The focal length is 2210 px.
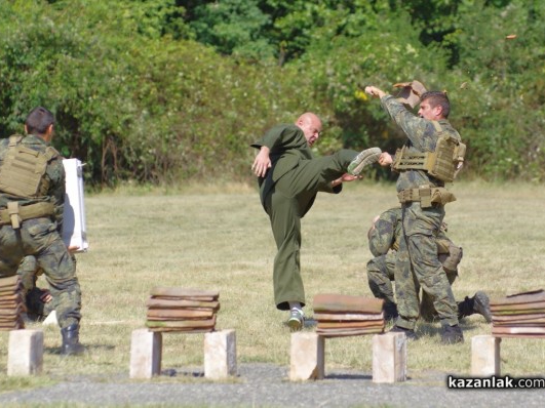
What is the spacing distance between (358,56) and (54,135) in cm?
865

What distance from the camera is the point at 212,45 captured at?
217ft

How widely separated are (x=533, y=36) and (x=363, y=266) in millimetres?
28987

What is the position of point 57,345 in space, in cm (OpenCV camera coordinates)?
(-161, 107, 1658)

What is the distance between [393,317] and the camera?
18.9 m

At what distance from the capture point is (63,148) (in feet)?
160

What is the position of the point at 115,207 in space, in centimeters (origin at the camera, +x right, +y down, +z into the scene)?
(-301, 7, 4235)

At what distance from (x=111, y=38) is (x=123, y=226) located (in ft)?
46.5

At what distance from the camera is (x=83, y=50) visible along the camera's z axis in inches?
1905

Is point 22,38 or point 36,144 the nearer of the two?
point 36,144

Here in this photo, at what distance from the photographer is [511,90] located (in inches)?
2120

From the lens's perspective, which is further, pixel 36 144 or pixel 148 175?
pixel 148 175

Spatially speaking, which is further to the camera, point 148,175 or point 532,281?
point 148,175

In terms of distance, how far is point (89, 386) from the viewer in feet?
43.8

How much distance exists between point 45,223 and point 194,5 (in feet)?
179

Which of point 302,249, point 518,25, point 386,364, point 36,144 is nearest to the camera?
point 386,364

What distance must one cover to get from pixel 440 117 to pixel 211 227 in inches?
781

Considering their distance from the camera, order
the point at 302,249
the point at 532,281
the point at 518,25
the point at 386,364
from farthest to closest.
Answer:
the point at 518,25 → the point at 302,249 → the point at 532,281 → the point at 386,364

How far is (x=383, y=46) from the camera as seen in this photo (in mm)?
54022

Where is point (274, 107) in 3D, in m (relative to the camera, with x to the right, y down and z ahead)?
(0.05, -2.27, 51.72)

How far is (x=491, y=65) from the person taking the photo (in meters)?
55.9

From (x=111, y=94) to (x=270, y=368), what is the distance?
1338 inches

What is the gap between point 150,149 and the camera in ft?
163
